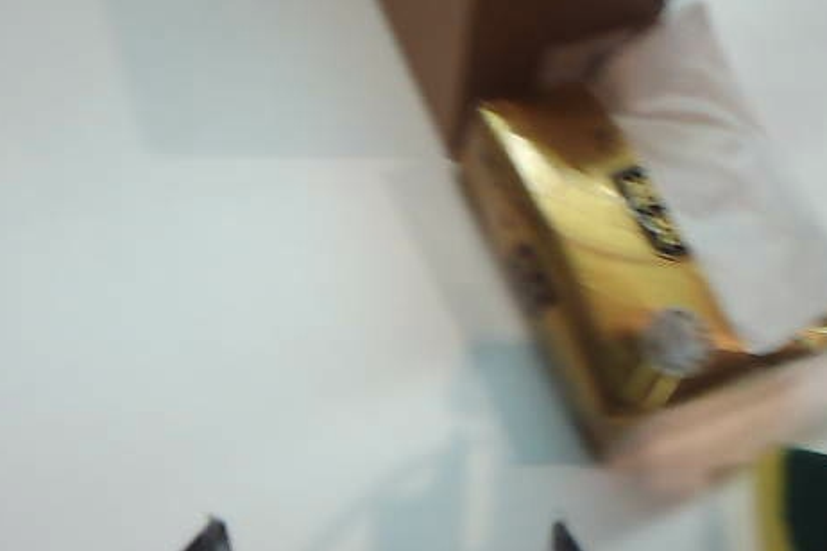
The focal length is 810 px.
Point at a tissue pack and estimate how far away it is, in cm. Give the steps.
Position in the image: (636, 333)
Opposite edges: (577, 90), (721, 384)
Span in pixels = sqrt((721 - 577)**2 + (384 - 90)**2) = 327 px
Actual span ~ 12.3 cm
Depth = focal length * actual span / span in pixels = 810 * 12.3 / 327 = 30.5 cm
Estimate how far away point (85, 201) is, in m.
0.336
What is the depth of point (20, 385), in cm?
30.1
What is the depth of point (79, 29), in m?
0.371
